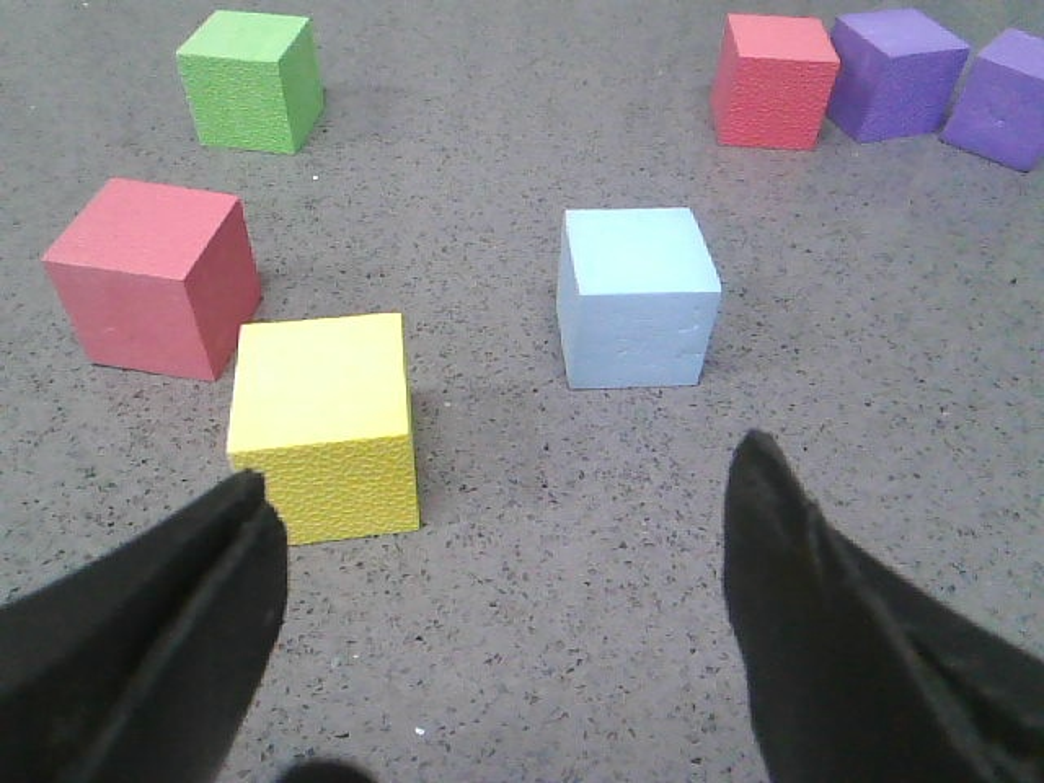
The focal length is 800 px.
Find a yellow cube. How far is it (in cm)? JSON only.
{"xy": [320, 395], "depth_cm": 28.2}
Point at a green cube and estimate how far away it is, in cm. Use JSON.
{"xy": [248, 66], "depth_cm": 45.8}
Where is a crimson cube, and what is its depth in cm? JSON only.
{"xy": [777, 64], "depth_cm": 48.1}
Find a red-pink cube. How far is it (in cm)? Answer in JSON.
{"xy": [154, 273], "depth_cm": 32.3}
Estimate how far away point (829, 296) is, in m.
0.42
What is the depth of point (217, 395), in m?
0.36
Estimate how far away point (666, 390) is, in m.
0.37
